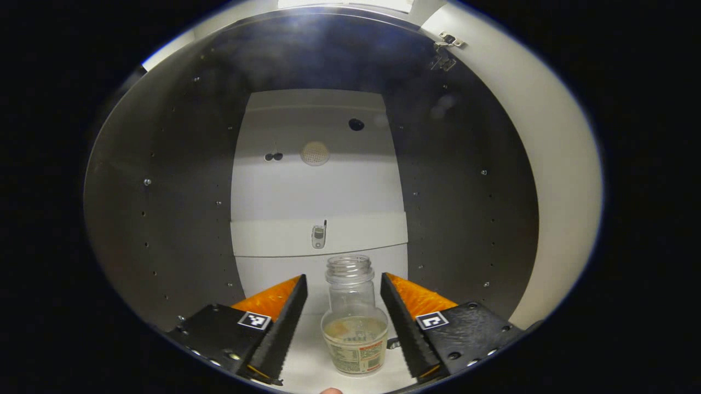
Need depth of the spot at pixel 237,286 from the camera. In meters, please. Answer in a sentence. In camera coordinates, the spot at pixel 237,286 has a depth of 0.237 m.
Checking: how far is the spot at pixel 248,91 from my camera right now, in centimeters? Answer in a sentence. The distance between the lens and the spot at pixel 248,91 is 30.3 cm.
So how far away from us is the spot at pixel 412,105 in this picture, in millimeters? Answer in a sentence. The distance between the lens and the spot at pixel 412,105 is 275 mm.
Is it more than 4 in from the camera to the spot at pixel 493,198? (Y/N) Y
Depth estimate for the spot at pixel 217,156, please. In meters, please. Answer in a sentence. The spot at pixel 217,156 appears at a camera distance of 0.224 m.
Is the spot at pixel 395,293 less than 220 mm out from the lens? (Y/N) Y
